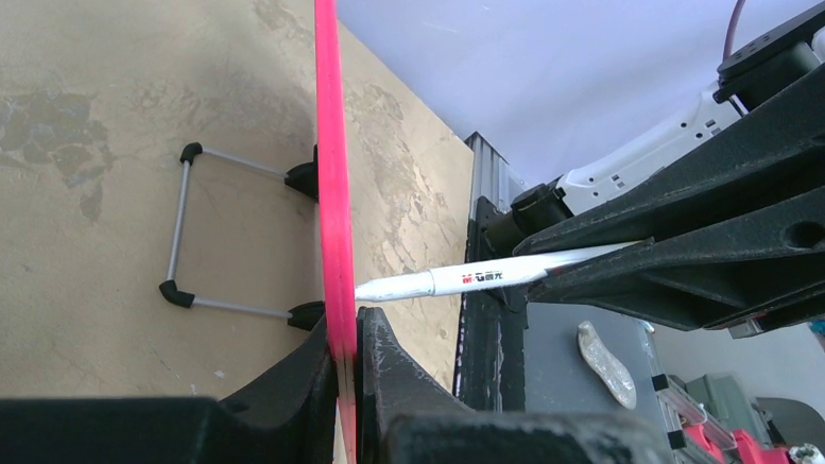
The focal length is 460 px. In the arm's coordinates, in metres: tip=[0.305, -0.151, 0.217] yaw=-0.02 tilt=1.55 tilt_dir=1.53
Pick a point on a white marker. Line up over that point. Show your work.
White marker: pixel (451, 279)
Spot straight below the gripper: (152, 459)
Offset right in the picture: about 0.024 m
Offset up in the picture: about 0.013 m
Picture right, in the arm's axes = (cos(yaw), sin(yaw)) = (cos(-0.02), sin(-0.02)) = (1.000, -0.020)
Picture up, in the arm's axes = (-sin(yaw), cos(yaw)) = (0.020, 1.000)
Move = offset right * picture right + offset up * picture up = 0.024 * (1.000, -0.020) + 0.013 * (0.020, 1.000) = (0.024, 0.013) m
Goal = tip + move = (0.305, -0.151) + (0.024, 0.013) = (0.329, -0.138) m
Distance to move = sqrt(0.024^2 + 0.013^2) = 0.027 m
Lined up to begin with (within 0.02 m)? 0.027 >= 0.02, so no
